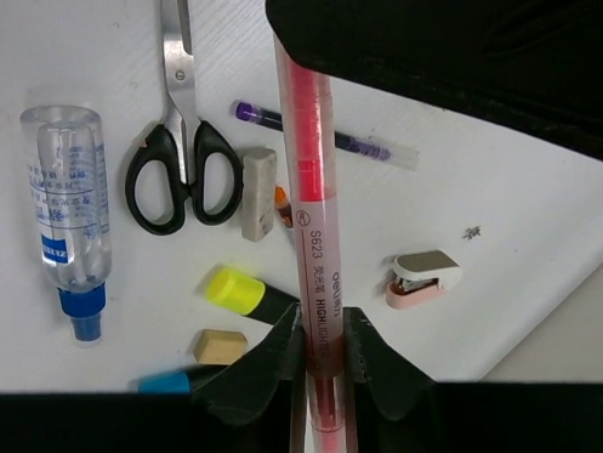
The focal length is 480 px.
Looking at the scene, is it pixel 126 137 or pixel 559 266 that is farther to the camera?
pixel 559 266

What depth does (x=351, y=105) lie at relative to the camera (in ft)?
0.970

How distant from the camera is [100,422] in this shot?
0.033 metres

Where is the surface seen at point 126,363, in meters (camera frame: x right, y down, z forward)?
(-0.115, 0.090, 0.315)

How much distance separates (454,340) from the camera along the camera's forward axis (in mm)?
513

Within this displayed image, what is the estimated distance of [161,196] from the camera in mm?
266

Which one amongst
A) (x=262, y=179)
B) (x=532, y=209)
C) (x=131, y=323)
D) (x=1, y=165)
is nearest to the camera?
(x=1, y=165)

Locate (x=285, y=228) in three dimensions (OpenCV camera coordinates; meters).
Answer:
(-0.010, 0.002, 0.321)

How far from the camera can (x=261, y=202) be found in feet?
0.917

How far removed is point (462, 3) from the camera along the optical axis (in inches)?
2.62

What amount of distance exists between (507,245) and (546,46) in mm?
438

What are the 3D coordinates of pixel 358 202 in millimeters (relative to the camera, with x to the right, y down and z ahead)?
(41, -17, 340)

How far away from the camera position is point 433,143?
1.132 feet

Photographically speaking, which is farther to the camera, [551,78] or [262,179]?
[262,179]

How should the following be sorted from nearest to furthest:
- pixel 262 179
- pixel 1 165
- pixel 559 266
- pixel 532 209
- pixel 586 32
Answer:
1. pixel 586 32
2. pixel 1 165
3. pixel 262 179
4. pixel 532 209
5. pixel 559 266

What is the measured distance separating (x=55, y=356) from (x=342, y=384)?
0.766 ft

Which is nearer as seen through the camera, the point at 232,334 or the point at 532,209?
the point at 232,334

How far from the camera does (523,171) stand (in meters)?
0.414

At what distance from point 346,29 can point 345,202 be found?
0.854 feet

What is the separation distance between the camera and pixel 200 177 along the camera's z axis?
0.266 m

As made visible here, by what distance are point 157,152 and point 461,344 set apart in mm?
411

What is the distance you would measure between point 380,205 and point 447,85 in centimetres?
28.2

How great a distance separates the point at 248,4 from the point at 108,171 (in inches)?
4.27
